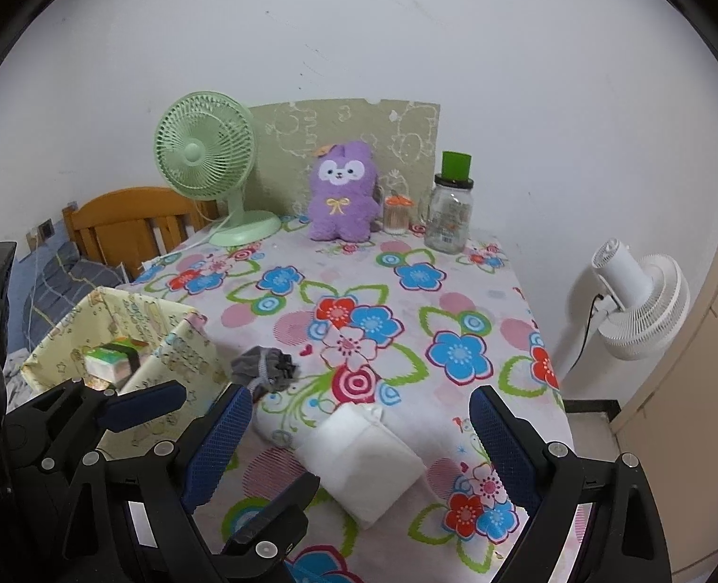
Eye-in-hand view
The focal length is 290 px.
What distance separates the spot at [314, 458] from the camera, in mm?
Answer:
Roughly 202 mm.
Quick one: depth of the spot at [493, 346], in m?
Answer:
Roughly 0.33 m.
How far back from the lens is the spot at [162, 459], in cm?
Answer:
Roughly 6 cm.
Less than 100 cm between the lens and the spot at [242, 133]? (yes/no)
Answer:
Yes.
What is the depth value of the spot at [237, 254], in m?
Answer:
Roughly 0.53 m.
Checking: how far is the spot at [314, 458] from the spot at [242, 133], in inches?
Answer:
Roughly 19 in.
